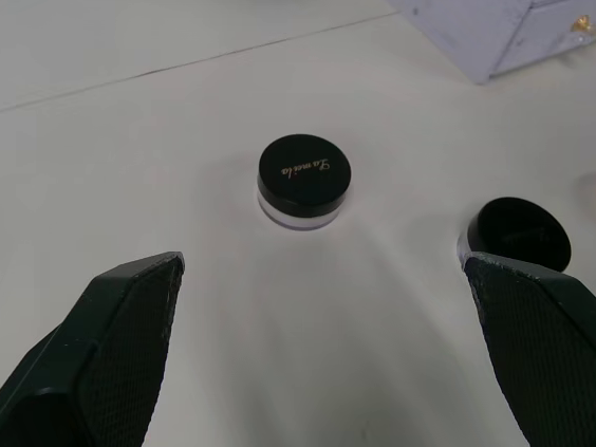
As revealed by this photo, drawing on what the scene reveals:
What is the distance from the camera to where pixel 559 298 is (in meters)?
0.072

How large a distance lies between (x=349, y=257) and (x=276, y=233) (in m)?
0.045

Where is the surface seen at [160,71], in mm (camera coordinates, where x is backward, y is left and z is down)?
(-314, 105, -116)

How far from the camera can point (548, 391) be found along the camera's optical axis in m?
0.071

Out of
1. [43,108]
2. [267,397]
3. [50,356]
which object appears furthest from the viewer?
[43,108]

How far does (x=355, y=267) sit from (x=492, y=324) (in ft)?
0.486

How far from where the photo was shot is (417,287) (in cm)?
23.3

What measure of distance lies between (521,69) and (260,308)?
0.312 metres

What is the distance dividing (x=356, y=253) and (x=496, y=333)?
15.6cm

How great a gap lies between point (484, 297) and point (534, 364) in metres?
0.022

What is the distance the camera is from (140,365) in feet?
0.237

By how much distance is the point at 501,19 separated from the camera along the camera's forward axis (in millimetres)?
296

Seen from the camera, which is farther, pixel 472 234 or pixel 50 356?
pixel 472 234

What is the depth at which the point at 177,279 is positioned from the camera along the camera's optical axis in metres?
0.098

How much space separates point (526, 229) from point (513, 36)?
0.494 feet

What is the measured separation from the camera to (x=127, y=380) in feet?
0.219

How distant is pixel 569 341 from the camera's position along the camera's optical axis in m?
0.067

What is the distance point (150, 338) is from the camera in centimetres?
7.8

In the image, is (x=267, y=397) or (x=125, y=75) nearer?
(x=267, y=397)

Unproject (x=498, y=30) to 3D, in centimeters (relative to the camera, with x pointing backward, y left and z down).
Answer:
(-30.1, -14.4, -13.9)

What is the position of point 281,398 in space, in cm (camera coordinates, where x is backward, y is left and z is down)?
(-19.0, 0.8, 8.2)

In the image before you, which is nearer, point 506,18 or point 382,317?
point 382,317

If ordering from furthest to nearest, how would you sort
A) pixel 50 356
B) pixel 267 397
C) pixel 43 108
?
pixel 43 108 > pixel 267 397 > pixel 50 356
